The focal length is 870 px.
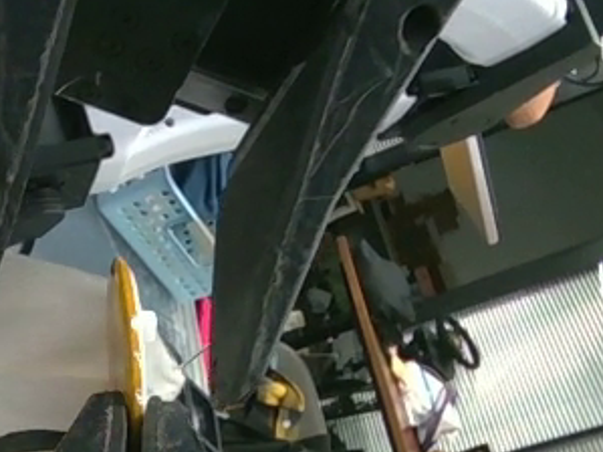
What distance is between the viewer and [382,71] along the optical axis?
0.176 metres

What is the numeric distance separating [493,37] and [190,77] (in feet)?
1.033

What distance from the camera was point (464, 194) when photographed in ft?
3.911

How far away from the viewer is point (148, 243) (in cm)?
91.8

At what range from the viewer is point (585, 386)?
4323 mm

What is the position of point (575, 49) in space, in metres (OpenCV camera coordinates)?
(0.152, -0.099, 0.543)

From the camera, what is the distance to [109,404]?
4.94 inches

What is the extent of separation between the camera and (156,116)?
215 mm

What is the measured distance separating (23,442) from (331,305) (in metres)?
3.402

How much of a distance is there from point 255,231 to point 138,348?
1.64 inches

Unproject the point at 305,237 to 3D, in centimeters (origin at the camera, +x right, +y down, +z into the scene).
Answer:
(0.0, 0.2, 16.9)

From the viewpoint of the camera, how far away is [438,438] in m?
3.150

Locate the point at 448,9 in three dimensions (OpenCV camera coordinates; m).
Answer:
(0.027, -0.041, 0.179)

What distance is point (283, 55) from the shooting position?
21.1 cm

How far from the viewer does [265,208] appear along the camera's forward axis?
177 millimetres
